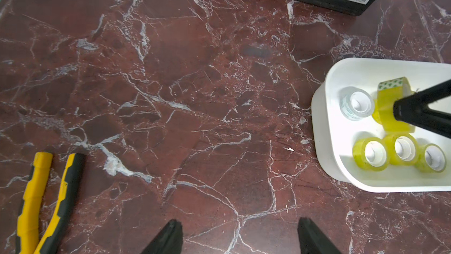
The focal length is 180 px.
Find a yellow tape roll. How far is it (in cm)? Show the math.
Location: (369, 149)
Opposite edges: (354, 158), (387, 151)
Size in the image = sqrt((387 - 354)**2 + (158 - 151)**2) = 34 px
True size ~ 5.1 cm
Depth = focal length * true size / size in the image = 180 * 5.1 / 34 = 27.0 cm
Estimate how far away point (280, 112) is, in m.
0.288
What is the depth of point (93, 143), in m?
0.245
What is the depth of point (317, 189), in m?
0.266
